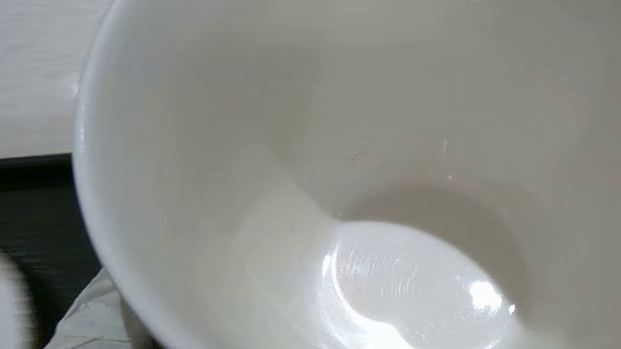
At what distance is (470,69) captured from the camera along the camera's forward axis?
0.386 feet

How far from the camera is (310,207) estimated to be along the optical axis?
0.431 feet

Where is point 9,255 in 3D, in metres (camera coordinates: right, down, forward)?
(-0.111, 0.031, 0.217)

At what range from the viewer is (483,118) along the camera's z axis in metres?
0.12

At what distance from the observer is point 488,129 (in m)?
0.12

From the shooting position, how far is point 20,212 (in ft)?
0.74

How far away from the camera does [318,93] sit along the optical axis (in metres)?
0.12

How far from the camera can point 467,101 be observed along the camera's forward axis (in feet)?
0.40

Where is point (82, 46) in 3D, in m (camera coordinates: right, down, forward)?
(-0.097, -0.054, 0.255)

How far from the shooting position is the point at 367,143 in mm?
131

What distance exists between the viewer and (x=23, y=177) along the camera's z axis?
0.23 meters

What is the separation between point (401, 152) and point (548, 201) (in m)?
0.04

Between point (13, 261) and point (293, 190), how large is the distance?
5.50 inches

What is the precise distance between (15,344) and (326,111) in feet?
0.45

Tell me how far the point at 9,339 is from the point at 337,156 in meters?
0.13

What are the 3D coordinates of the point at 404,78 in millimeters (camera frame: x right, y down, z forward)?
(21, -21, 123)
